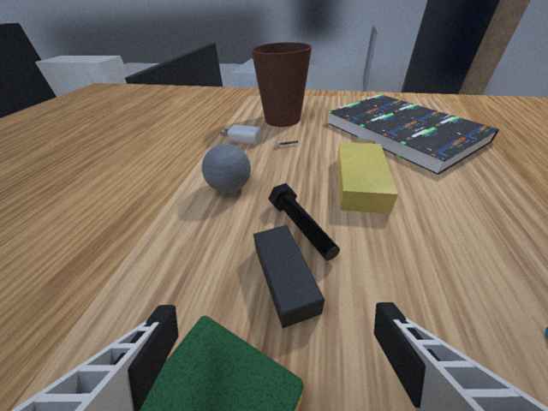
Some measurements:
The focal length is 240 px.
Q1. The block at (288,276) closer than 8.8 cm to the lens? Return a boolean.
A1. false

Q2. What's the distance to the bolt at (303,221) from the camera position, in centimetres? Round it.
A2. about 22 cm

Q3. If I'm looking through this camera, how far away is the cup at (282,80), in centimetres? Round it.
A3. about 35 cm

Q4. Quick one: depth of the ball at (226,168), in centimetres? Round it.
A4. about 24 cm

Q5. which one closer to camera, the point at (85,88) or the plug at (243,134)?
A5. the plug at (243,134)

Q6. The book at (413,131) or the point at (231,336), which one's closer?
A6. the point at (231,336)

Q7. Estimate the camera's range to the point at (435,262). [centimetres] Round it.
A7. about 20 cm

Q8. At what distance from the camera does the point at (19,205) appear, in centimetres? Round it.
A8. about 28 cm

